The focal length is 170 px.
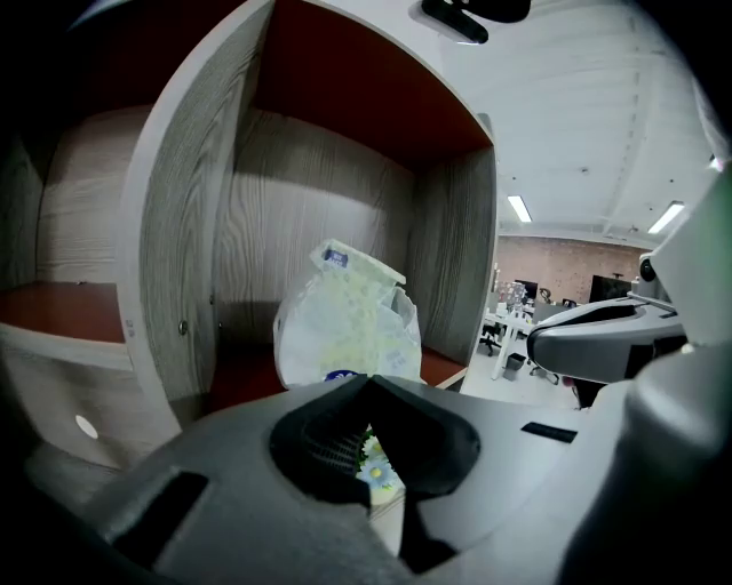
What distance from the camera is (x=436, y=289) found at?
21.6 centimetres

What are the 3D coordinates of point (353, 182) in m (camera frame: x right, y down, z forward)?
(-0.016, -0.135, 0.192)

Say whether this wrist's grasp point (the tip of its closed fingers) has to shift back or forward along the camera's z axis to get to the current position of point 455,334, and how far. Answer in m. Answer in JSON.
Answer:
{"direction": "forward", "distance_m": 0.080}

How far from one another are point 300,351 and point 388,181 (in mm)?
236

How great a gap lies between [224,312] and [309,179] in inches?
6.49

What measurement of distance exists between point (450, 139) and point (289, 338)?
256 mm

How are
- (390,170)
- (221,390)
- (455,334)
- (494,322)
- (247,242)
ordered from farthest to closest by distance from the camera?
(494,322) → (390,170) → (455,334) → (247,242) → (221,390)

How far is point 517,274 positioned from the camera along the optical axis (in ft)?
11.275

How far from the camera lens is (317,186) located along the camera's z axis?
0.561ft

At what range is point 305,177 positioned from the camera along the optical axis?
0.531 feet

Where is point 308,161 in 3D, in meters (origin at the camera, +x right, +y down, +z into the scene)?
(-0.064, -0.143, 0.159)

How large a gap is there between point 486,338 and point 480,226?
3142mm

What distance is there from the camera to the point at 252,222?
144 mm

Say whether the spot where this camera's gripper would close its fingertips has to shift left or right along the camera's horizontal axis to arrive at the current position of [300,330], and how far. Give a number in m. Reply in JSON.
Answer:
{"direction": "left", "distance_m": 0.050}

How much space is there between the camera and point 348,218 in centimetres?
19.8

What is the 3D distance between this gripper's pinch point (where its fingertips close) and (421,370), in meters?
0.078

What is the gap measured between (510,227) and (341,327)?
5.229 metres

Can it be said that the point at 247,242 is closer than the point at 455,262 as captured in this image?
Yes

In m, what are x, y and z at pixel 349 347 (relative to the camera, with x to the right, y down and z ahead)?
(-0.012, 0.039, 0.114)

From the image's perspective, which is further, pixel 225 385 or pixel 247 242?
pixel 247 242

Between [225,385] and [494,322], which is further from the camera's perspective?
[494,322]

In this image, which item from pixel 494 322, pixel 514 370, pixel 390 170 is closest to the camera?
pixel 390 170

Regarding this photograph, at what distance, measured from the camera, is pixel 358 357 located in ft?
0.377

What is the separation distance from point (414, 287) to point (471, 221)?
117 millimetres

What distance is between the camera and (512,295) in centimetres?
169.0

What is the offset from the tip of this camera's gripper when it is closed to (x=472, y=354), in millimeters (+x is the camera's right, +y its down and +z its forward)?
(113, 19, 63)

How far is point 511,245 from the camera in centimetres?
353.2
